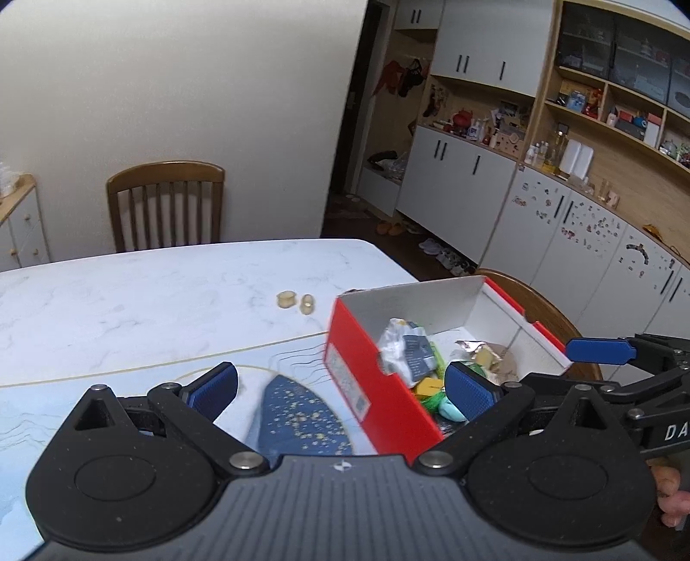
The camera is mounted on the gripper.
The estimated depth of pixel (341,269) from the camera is 0.64 meters.
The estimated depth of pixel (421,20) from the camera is 2.05 meters.
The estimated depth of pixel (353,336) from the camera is 0.35 meters.
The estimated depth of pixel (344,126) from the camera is 2.97 meters.
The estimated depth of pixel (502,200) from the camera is 1.92 meters.
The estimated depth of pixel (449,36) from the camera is 1.89 meters.
